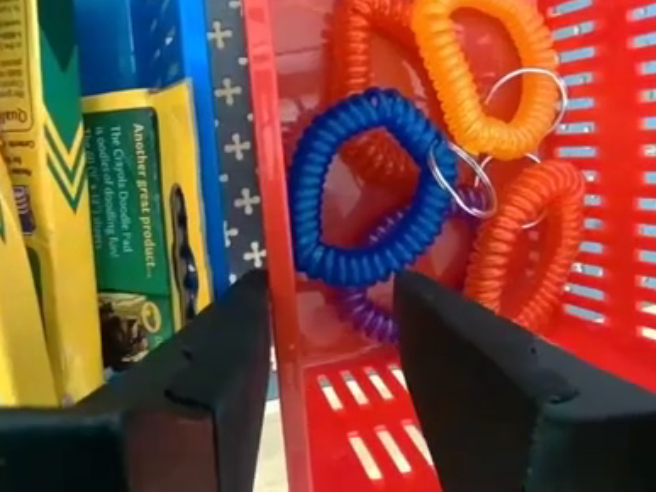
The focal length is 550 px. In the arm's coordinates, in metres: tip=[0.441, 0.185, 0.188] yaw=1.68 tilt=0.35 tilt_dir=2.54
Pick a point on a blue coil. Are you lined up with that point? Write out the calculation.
Blue coil: at (351, 268)
Where the gripper would land: (285, 250)
Offset right in the image ≈ 0.018 m
Offset up in the image ≈ -0.006 m
Image right, in the arm's axes = (cos(yaw), sin(yaw)) = (cos(1.68), sin(1.68)) = (-0.109, 0.994)
Image up, in the arm's axes = (-sin(yaw), cos(yaw)) = (-0.994, -0.109)
Move = offset right * image right + offset up * image up = 0.018 * (-0.109, 0.994) + (-0.006) * (-0.994, -0.109) = (0.004, 0.019) m
Goal = tip + move = (0.441, 0.185) + (0.004, 0.019) = (0.445, 0.204) m
Length of the move = sqrt(0.004^2 + 0.019^2) = 0.019 m
Lined up (within 0.02 m)? 0.019 < 0.02, so yes
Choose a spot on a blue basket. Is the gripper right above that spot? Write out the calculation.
Blue basket: at (139, 19)
Where the gripper would land: (285, 250)
Offset right in the image ≈ -0.038 m
Offset up in the image ≈ 0.061 m
Image right, in the arm's axes = (cos(yaw), sin(yaw)) = (cos(1.68), sin(1.68)) = (-0.109, 0.994)
Image up, in the arm's axes = (-sin(yaw), cos(yaw)) = (-0.994, -0.109)
Move = offset right * image right + offset up * image up = -0.038 * (-0.109, 0.994) + 0.061 * (-0.994, -0.109) = (-0.056, -0.044) m
Goal = tip + move = (0.441, 0.185) + (-0.056, -0.044) = (0.385, 0.141) m
Length of the move = sqrt((-0.056)^2 + (-0.044)^2) = 0.071 m
Lined up (within 0.02 m)? 0.071 >= 0.02, so no
